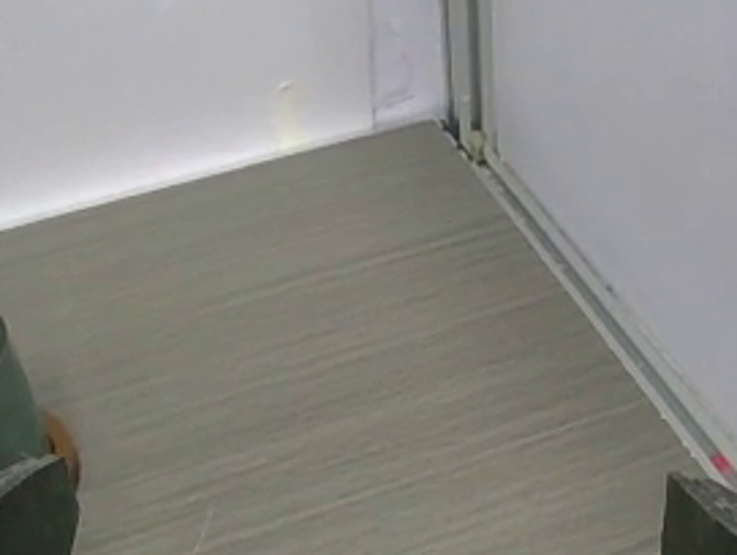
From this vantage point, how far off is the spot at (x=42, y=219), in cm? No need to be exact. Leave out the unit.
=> 74
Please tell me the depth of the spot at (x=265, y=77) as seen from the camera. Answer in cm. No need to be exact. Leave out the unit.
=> 77
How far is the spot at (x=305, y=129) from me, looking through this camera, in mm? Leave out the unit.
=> 804
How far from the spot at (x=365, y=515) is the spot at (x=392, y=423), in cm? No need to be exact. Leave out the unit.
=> 6
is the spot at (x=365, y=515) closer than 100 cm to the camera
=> Yes.
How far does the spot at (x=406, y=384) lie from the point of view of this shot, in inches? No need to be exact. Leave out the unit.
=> 22
